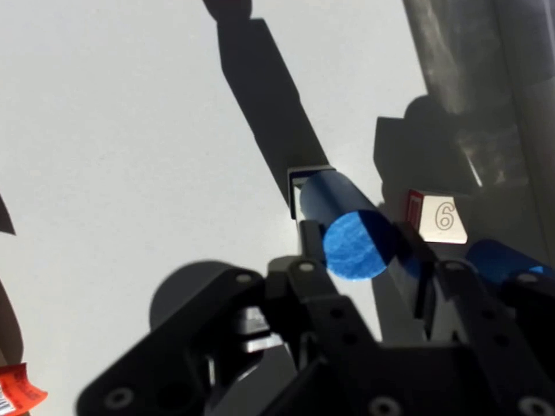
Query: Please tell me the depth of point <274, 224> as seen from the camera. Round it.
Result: Point <274, 224> sits about 29cm away.
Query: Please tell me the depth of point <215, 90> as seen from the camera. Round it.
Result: Point <215, 90> sits about 27cm away.
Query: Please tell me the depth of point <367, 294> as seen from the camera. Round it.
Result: Point <367, 294> sits about 30cm away.
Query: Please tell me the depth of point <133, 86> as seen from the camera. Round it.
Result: Point <133, 86> sits about 27cm away.
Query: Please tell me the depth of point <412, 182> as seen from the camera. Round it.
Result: Point <412, 182> sits about 28cm away.
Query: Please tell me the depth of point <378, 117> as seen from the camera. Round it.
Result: Point <378, 117> sits about 28cm away.
